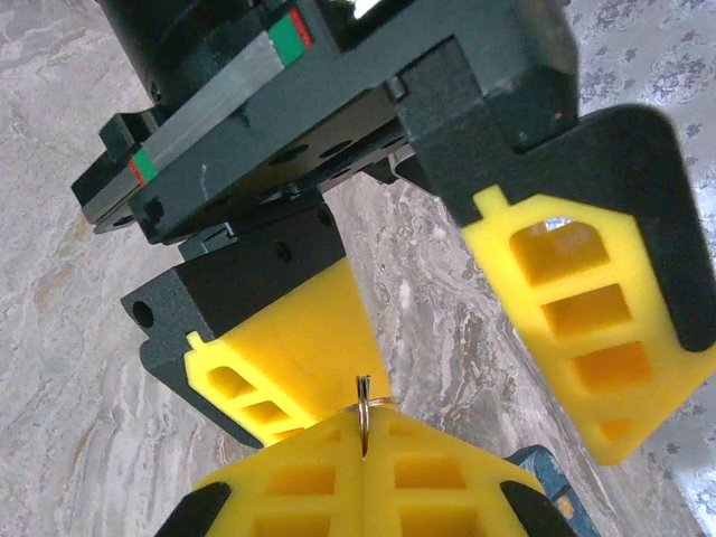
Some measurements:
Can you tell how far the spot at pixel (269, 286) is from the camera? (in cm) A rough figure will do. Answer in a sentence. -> The camera is 10 centimetres from the spot at pixel (269, 286).
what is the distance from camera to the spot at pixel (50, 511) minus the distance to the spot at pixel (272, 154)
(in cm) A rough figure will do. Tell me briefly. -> 15 centimetres farther.
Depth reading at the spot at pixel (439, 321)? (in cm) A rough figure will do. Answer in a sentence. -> I'd say 42 centimetres.
